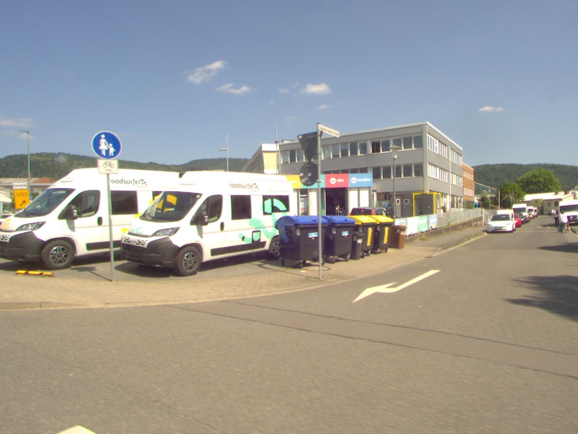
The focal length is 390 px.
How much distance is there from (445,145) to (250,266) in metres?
50.8

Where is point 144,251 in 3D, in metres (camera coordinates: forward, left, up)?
(9.73, 3.55, -0.80)

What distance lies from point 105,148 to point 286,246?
17.1ft

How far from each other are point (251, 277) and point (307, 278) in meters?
1.42

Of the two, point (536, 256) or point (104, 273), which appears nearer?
point (104, 273)

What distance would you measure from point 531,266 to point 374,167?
132 ft

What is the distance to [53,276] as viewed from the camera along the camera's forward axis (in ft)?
30.0

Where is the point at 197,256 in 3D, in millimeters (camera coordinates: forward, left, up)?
(10032, 2326, -952)

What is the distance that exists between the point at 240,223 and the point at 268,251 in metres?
1.68

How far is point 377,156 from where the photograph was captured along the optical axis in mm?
50062

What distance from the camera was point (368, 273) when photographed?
10.6 metres

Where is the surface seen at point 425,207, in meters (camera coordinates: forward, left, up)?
(43.43, -15.41, 1.05)

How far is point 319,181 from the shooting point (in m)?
9.63

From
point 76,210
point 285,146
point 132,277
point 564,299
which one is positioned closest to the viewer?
point 564,299

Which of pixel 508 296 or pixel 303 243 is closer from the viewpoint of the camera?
pixel 508 296

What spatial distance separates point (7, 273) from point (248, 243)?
582 cm

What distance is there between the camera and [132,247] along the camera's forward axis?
9935 millimetres

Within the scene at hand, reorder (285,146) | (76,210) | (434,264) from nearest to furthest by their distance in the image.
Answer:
(76,210)
(434,264)
(285,146)

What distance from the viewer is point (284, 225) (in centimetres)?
1129

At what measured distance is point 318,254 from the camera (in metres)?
11.4

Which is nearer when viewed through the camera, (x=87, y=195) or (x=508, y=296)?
(x=508, y=296)

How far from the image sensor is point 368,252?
1451cm

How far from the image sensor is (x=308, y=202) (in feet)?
131
